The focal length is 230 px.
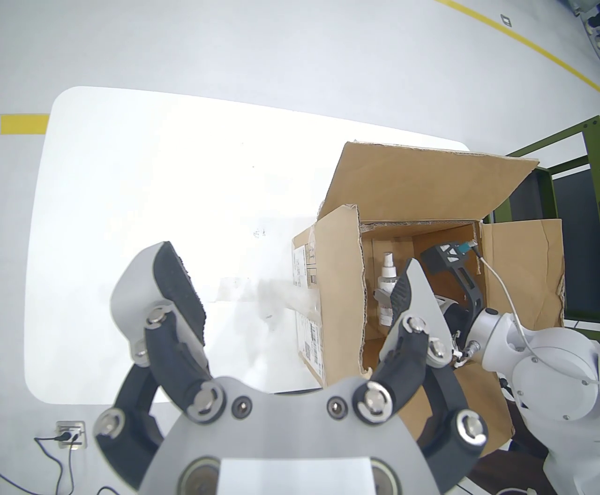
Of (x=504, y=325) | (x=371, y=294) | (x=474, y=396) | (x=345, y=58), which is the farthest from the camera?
(x=345, y=58)

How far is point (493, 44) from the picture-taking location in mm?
1616

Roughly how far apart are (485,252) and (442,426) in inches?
16.77

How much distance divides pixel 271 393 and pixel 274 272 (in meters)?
0.238

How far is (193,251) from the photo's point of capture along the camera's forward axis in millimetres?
424

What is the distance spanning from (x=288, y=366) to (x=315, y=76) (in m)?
1.418

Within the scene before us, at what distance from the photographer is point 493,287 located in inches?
14.35

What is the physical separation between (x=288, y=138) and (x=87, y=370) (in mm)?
587

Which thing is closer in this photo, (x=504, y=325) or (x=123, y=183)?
(x=504, y=325)

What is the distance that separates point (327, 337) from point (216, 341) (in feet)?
0.832

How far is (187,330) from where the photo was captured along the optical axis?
8.8cm

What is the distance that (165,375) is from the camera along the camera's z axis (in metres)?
0.069

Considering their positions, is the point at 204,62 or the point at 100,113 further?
the point at 204,62

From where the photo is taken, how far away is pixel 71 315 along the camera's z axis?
366mm

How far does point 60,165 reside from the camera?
14.94 inches

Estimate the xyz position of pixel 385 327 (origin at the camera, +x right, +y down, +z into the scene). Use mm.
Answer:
(200, 168, 476)

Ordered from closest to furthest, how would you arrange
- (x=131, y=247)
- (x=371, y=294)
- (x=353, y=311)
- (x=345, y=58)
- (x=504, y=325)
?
(x=353, y=311) → (x=504, y=325) → (x=131, y=247) → (x=371, y=294) → (x=345, y=58)

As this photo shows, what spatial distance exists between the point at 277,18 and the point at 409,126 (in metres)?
0.978

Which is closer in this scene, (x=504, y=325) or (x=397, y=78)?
(x=504, y=325)

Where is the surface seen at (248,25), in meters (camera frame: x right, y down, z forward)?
(-0.238, -1.211, 1.130)

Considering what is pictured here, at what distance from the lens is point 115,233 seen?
0.394m

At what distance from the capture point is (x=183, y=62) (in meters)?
1.039

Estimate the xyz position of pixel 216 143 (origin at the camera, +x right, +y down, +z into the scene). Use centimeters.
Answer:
(-15.5, -21.7, 45.1)
